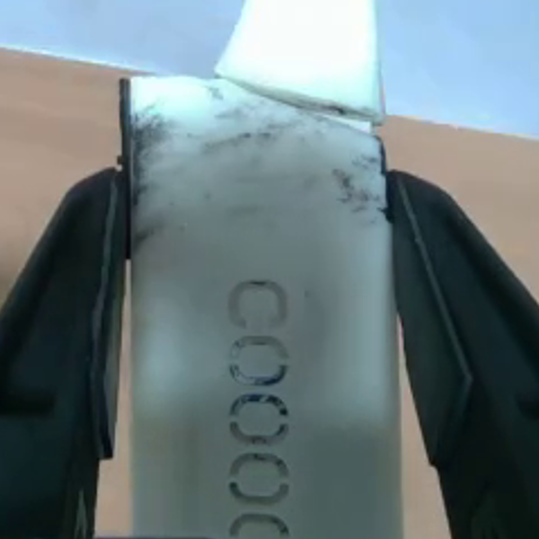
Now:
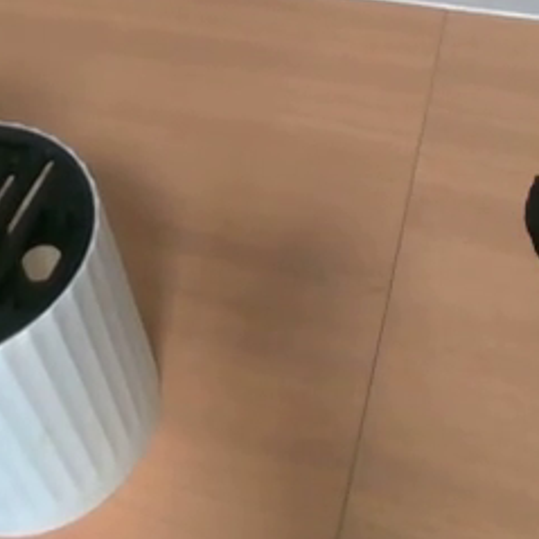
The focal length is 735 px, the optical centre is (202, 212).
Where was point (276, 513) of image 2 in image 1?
out of view
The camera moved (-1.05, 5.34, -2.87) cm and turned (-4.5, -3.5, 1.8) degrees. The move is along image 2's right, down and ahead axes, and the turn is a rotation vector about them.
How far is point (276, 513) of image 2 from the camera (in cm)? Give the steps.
Same point in image 1: out of view, so can't triangulate
Depth by eye ≈ 45.1 cm
